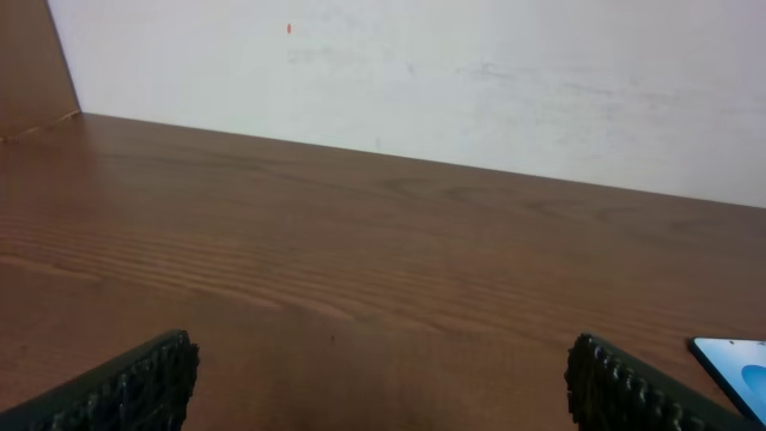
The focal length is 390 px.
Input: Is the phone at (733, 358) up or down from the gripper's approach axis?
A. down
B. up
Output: A.
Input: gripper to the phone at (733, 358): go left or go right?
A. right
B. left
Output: A.
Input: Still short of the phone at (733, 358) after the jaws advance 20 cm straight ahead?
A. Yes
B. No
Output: B.
